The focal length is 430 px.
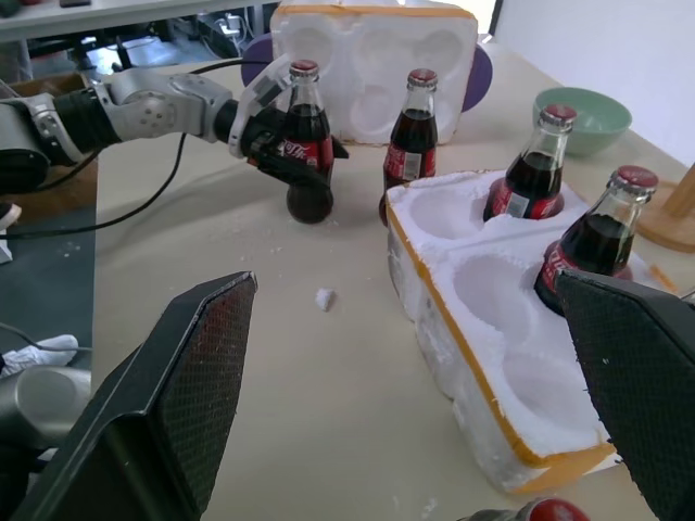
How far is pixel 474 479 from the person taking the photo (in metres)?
0.313

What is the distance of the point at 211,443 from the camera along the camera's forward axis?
72mm

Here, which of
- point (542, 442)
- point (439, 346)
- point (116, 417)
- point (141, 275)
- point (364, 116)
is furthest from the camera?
point (364, 116)

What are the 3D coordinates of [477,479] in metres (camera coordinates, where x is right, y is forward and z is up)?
(0.099, 0.313, -0.162)

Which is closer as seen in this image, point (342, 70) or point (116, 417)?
point (116, 417)

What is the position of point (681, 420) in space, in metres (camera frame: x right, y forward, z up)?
(0.051, 0.063, -0.024)

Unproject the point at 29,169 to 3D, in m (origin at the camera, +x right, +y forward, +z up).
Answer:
(-0.289, 0.388, 0.084)

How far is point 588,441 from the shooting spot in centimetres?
23.9

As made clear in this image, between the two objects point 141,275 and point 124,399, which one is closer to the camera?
point 124,399

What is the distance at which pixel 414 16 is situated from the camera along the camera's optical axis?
496 mm

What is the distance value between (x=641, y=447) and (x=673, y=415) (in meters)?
0.011

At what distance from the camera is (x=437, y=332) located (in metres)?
0.330

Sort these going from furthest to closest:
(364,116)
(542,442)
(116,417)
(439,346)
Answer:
(364,116)
(439,346)
(542,442)
(116,417)

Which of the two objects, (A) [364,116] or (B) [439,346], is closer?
(B) [439,346]

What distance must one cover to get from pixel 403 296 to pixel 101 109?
340 mm

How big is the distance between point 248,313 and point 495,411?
213 mm

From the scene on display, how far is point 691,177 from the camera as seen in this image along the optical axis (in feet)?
1.624

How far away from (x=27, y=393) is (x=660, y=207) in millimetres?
746

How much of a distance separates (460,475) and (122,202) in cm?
47.1

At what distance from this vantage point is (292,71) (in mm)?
397

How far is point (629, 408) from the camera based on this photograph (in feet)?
0.244

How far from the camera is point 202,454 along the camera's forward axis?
6.8 cm

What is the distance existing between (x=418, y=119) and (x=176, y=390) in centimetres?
39.4
